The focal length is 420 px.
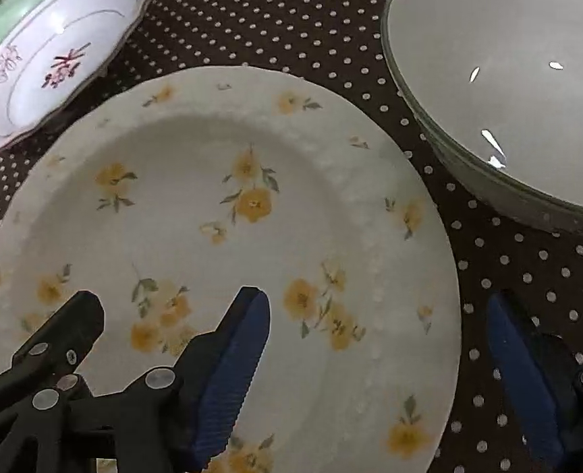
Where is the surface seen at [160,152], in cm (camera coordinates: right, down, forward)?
(-5.9, -3.5, 17.5)

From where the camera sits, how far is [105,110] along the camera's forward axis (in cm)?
17.7

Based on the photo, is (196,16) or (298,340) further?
(196,16)

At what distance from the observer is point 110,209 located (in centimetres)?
17.9

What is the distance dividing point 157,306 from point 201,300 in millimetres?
21

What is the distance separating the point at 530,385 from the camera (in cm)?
7.5

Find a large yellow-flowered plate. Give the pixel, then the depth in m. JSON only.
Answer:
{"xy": [218, 213], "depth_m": 0.169}

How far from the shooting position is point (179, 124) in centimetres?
17.0

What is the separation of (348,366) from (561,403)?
68 mm

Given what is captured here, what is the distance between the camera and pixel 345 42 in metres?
0.202

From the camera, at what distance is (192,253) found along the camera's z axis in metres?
0.167

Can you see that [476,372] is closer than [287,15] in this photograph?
Yes

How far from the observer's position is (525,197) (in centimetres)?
8.0

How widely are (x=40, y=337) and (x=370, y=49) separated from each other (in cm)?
19.3

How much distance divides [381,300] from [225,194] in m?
0.081

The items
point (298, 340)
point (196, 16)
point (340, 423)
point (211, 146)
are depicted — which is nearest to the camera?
point (340, 423)

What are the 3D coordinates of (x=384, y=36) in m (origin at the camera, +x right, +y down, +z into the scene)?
(0.024, -0.055, 0.102)

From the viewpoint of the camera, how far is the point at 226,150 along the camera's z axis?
167mm
